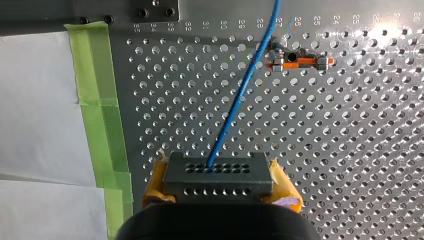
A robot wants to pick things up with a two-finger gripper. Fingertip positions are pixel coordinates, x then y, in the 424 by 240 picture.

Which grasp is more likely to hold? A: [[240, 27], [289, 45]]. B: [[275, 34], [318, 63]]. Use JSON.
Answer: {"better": "A", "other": "misses"}

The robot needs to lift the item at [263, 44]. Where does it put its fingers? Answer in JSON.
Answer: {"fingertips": [[252, 31], [276, 45]]}

